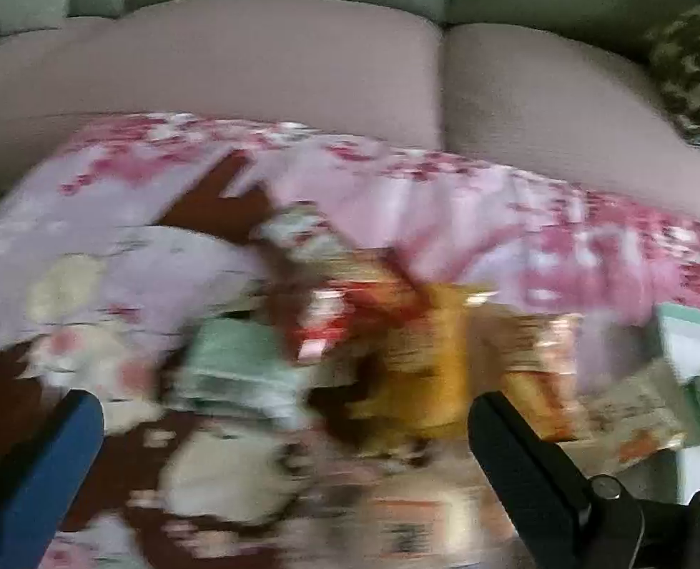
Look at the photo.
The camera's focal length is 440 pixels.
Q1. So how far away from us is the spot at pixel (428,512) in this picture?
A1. It's about 0.159 metres away.

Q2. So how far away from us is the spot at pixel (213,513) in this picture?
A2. It's about 0.191 metres away.

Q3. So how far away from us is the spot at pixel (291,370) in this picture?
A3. It's about 0.225 metres away.

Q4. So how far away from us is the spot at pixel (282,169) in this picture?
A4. It's about 0.357 metres away.

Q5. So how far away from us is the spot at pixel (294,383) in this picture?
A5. It's about 0.226 metres away.

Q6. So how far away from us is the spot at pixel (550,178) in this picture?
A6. It's about 0.412 metres away.

